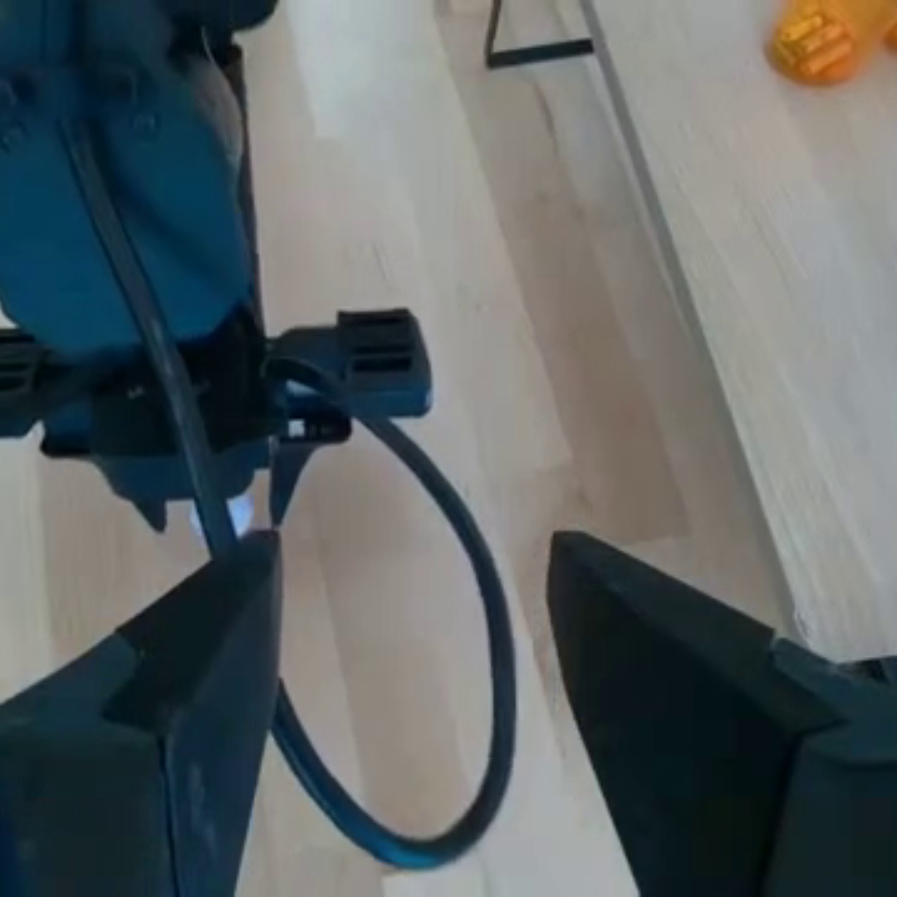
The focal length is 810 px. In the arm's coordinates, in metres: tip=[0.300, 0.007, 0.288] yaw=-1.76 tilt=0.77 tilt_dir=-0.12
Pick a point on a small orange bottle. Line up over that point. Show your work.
Small orange bottle: pixel (808, 46)
Going straight down, the gripper lands at: (399, 729)
Error right in the picture ≈ 0.169 m
Error up in the picture ≈ 0.244 m
Picture right, in the arm's axes = (cos(yaw), sin(yaw)) = (cos(-1.76), sin(-1.76)) = (-0.188, -0.982)
Picture up, in the arm's axes = (-sin(yaw), cos(yaw)) = (0.982, -0.188)
Move = error right × picture right + error up × picture up = 0.169 × (-0.188, -0.982) + 0.244 × (0.982, -0.188) = (0.208, -0.212) m
Target = tip + move = (0.300, 0.007) + (0.208, -0.212) = (0.508, -0.205) m
Length of the move = √(0.208² + (-0.212)²) = 0.297 m
Lined up to begin with (within 0.02 m)? 0.297 ≥ 0.02, so no
